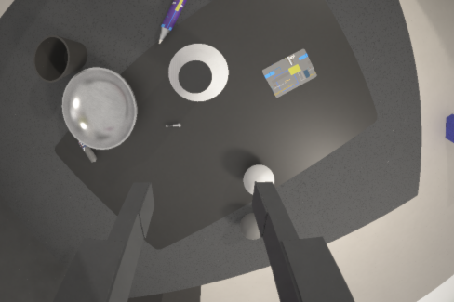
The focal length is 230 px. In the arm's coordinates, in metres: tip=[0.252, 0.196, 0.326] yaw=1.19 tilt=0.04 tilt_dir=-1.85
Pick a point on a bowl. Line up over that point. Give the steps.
Bowl: at (100, 108)
Spot straight below the gripper: (208, 103)
Gap right in the image: about -0.194 m
Gap up in the image: about -0.001 m
Image right, in the arm's axes = (cos(yaw), sin(yaw)) = (cos(1.19), sin(1.19)) = (0.372, 0.928)
Image up, in the arm's axes = (-sin(yaw), cos(yaw)) = (-0.928, 0.372)
Move = gap right * image right + gap up * image up = -0.194 * (0.372, 0.928) + (-0.001) * (-0.928, 0.372) = (-0.071, -0.180) m
Target = tip + move = (0.252, 0.196) + (-0.071, -0.180) = (0.181, 0.016) m
Length of the move = sqrt((-0.071)^2 + (-0.180)^2) = 0.193 m
Lined up before the move (within 0.02 m)? 0.193 >= 0.02, so no
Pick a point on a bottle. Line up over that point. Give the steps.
Bottle: at (198, 72)
Spot straight below the gripper: (208, 103)
Gap right in the image: about -0.006 m
Gap up in the image: about 0.064 m
Image right, in the arm's axes = (cos(yaw), sin(yaw)) = (cos(1.19), sin(1.19)) = (0.372, 0.928)
Image up, in the arm's axes = (-sin(yaw), cos(yaw)) = (-0.928, 0.372)
Move = gap right * image right + gap up * image up = -0.006 * (0.372, 0.928) + 0.064 * (-0.928, 0.372) = (-0.062, 0.018) m
Target = tip + move = (0.252, 0.196) + (-0.062, 0.018) = (0.190, 0.214) m
Length of the move = sqrt((-0.062)^2 + 0.018^2) = 0.065 m
Lined up before the move (within 0.02 m)? 0.065 >= 0.02, so no
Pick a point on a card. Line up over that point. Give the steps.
Card: at (289, 72)
Spot straight below the gripper: (208, 103)
Gap right in the image: about 0.137 m
Gap up in the image: about 0.059 m
Image right, in the arm's axes = (cos(yaw), sin(yaw)) = (cos(1.19), sin(1.19)) = (0.372, 0.928)
Image up, in the arm's axes = (-sin(yaw), cos(yaw)) = (-0.928, 0.372)
Move = gap right * image right + gap up * image up = 0.137 * (0.372, 0.928) + 0.059 * (-0.928, 0.372) = (-0.004, 0.149) m
Target = tip + move = (0.252, 0.196) + (-0.004, 0.149) = (0.248, 0.345) m
Length of the move = sqrt((-0.004)^2 + 0.149^2) = 0.149 m
Lined up before the move (within 0.02 m)? 0.149 >= 0.02, so no
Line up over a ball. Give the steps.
Ball: at (258, 176)
Spot straight below the gripper: (208, 103)
Gap right in the image: about 0.087 m
Gap up in the image: about -0.112 m
Image right, in the arm's axes = (cos(yaw), sin(yaw)) = (cos(1.19), sin(1.19)) = (0.372, 0.928)
Image up, in the arm's axes = (-sin(yaw), cos(yaw)) = (-0.928, 0.372)
Move = gap right * image right + gap up * image up = 0.087 * (0.372, 0.928) + (-0.112) * (-0.928, 0.372) = (0.136, 0.039) m
Target = tip + move = (0.252, 0.196) + (0.136, 0.039) = (0.388, 0.235) m
Length of the move = sqrt(0.136^2 + 0.039^2) = 0.141 m
Lined up before the move (within 0.02 m)? 0.141 >= 0.02, so no
